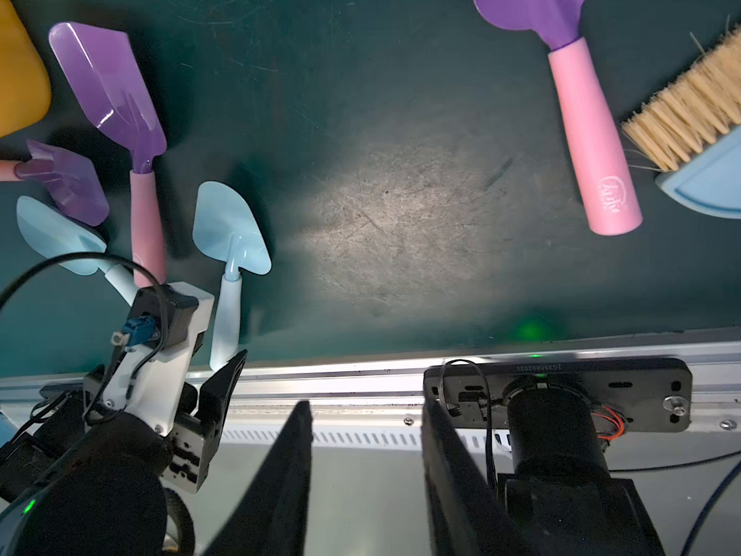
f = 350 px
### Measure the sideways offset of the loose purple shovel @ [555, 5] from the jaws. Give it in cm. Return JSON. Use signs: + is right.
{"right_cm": 9.6}

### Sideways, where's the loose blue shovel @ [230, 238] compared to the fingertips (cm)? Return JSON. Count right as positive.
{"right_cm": -11.2}

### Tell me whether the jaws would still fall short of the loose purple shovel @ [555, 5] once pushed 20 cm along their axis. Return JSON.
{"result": false}

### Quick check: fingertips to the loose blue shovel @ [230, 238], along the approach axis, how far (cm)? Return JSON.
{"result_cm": 19.9}

